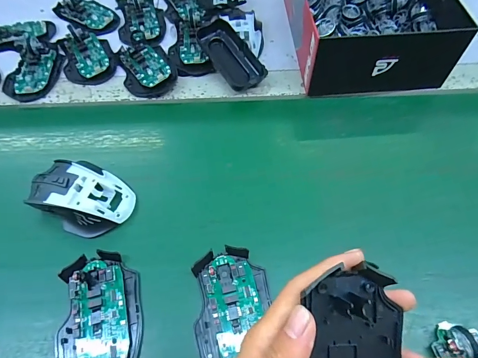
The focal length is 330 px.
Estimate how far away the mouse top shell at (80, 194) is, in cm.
35.2
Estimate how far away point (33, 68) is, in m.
0.456
